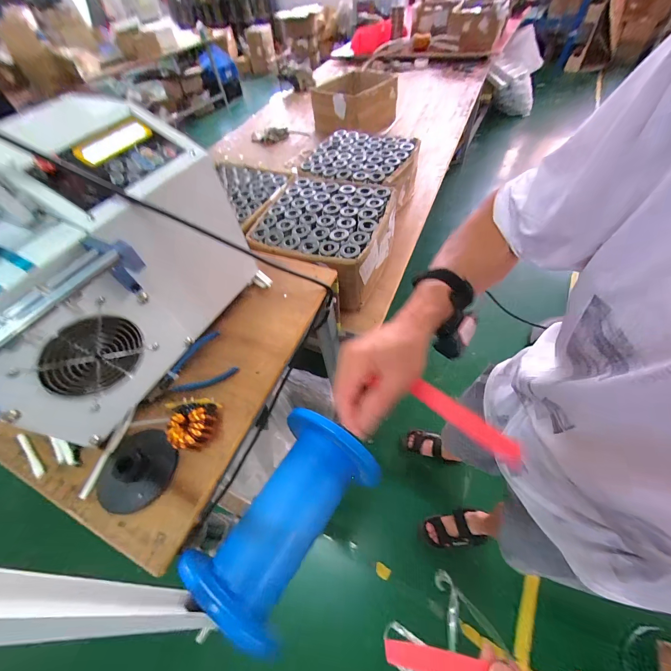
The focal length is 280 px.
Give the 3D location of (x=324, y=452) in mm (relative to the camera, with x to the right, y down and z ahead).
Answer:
(-17, 176, 426)

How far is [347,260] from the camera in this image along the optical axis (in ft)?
2.026

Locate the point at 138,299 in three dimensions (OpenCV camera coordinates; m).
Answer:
(-0.260, -0.048, 0.372)

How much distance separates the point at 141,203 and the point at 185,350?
229 mm

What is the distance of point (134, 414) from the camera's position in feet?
1.431

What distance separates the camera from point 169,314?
0.427m

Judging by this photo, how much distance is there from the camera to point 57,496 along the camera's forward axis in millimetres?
386

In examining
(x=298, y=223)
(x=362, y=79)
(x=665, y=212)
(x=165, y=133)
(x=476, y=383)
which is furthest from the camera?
(x=362, y=79)

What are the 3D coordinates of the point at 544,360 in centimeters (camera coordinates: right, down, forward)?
(28.8, 3.5, 38.8)

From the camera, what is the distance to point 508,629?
0.934 meters

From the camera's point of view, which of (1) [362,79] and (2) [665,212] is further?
(1) [362,79]

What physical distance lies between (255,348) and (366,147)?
0.855 m

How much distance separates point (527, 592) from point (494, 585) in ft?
0.352

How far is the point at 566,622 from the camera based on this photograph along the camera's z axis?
92.9 centimetres

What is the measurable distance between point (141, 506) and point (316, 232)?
609 mm

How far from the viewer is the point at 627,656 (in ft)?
2.781

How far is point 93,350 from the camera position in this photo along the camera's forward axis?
0.346 m

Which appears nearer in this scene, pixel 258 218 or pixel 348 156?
pixel 258 218

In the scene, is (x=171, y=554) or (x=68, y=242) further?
(x=171, y=554)

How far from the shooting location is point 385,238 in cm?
73.7

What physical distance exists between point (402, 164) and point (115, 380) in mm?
949

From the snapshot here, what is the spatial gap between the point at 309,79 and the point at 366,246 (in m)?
2.251

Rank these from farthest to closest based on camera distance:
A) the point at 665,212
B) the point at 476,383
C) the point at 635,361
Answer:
the point at 476,383
the point at 635,361
the point at 665,212
